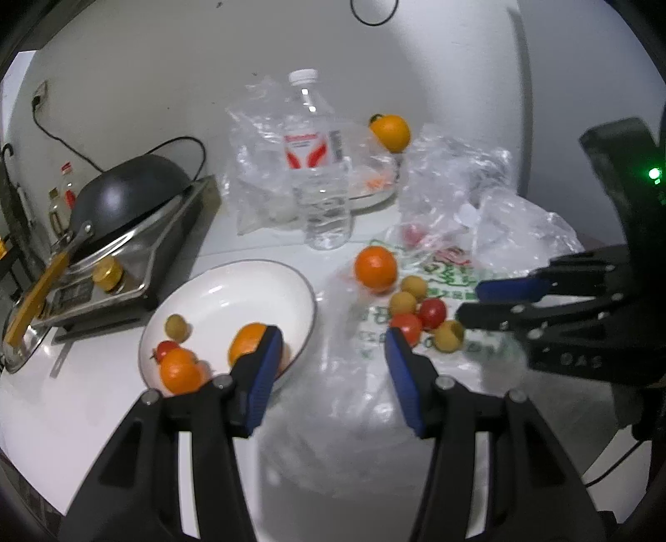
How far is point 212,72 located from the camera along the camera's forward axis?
1.353 ft

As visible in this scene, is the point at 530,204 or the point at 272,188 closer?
the point at 530,204

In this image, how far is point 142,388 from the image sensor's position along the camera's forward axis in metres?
0.178

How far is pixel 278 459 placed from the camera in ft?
0.420

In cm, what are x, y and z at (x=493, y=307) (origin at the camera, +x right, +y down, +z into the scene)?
(9.7, 2.3, 12.9)

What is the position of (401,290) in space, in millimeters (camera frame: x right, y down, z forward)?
(66, 20, 231)

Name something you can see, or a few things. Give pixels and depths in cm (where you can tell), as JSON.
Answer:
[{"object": "clear water bottle", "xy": [318, 166]}, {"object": "white plate", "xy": [258, 279], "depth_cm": 26.4}, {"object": "dark wok", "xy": [124, 195], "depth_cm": 29.9}]

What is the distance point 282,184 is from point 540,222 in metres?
0.332

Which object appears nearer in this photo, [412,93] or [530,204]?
[530,204]

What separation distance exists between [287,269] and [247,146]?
216mm

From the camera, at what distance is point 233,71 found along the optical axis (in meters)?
0.426

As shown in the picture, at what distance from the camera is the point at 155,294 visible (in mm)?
278

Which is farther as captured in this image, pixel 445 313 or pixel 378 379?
pixel 445 313

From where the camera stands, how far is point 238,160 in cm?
33.8

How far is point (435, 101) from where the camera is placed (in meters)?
0.534

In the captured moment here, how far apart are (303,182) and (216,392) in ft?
0.836

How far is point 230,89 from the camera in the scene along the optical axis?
450 mm

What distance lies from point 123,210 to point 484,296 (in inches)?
18.74
